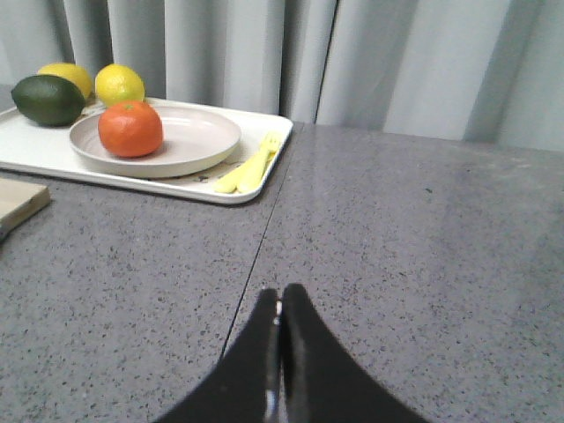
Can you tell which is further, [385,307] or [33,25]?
[33,25]

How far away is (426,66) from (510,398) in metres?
0.504

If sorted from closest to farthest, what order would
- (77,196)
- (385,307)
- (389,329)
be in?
(389,329)
(385,307)
(77,196)

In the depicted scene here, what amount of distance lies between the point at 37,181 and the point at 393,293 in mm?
377

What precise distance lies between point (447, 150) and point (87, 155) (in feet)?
1.568

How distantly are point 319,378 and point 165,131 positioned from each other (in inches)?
22.26

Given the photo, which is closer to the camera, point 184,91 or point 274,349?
point 274,349

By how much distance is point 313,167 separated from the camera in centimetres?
54.7

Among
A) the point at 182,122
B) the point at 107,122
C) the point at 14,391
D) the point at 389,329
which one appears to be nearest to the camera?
the point at 14,391

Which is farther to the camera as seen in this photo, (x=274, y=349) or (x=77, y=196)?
(x=77, y=196)

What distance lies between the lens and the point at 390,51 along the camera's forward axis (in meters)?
0.653

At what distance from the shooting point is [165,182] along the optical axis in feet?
1.559

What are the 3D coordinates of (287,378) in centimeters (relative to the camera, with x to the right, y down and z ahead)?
(0.2, 3.6, 8.9)

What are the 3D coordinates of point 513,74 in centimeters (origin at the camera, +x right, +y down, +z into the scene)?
(34.6, -18.7, 64.8)

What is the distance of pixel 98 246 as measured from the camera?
369 millimetres

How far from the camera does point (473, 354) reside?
294mm

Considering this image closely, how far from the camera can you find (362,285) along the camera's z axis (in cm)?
35.1

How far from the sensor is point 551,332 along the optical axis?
0.318 metres

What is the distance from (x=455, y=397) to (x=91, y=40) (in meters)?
0.714

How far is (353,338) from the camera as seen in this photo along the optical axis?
0.980 feet

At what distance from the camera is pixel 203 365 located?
27.1 centimetres

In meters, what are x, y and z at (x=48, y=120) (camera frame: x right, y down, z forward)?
(-0.300, -0.106, 0.571)

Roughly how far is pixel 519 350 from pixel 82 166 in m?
0.457
